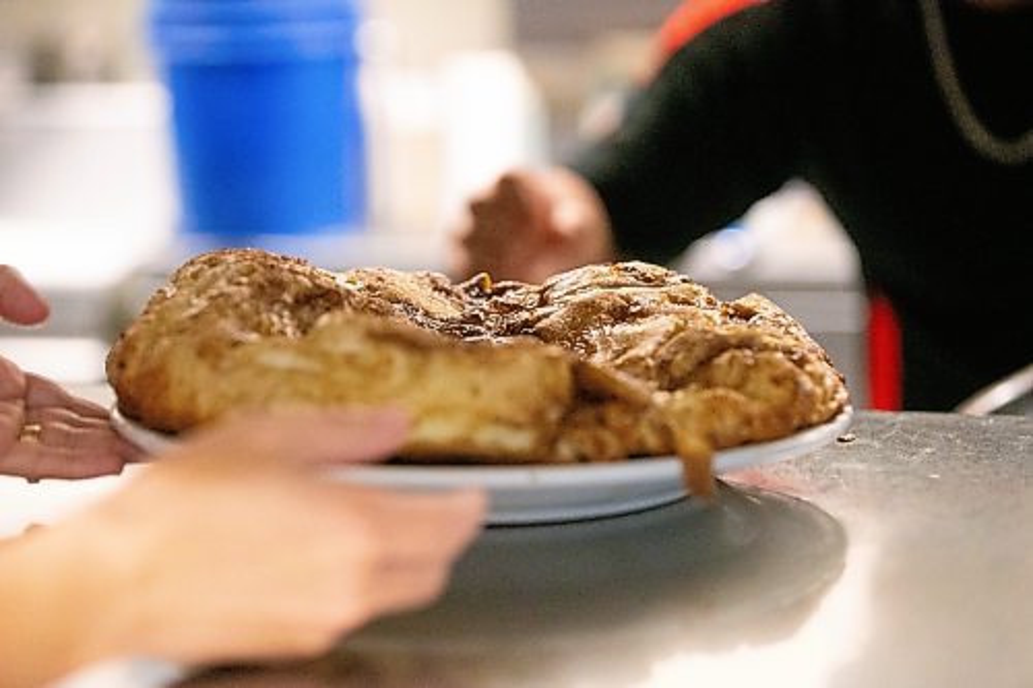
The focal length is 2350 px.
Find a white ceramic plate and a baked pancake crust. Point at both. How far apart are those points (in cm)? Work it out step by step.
White ceramic plate: at (558, 482), depth ≈ 88.7 cm
Baked pancake crust: at (480, 356), depth ≈ 89.3 cm
Difference in the image plane ≈ 5.6 cm
Depth difference = 89.3 - 88.7 = 0.6 cm
Total distance = sqrt(difference in the image plane^2 + depth difference^2) = sqrt(5.6^2 + 0.6^2) = 5.6 cm
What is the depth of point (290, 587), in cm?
77.8
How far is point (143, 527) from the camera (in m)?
0.78
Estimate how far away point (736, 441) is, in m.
0.93
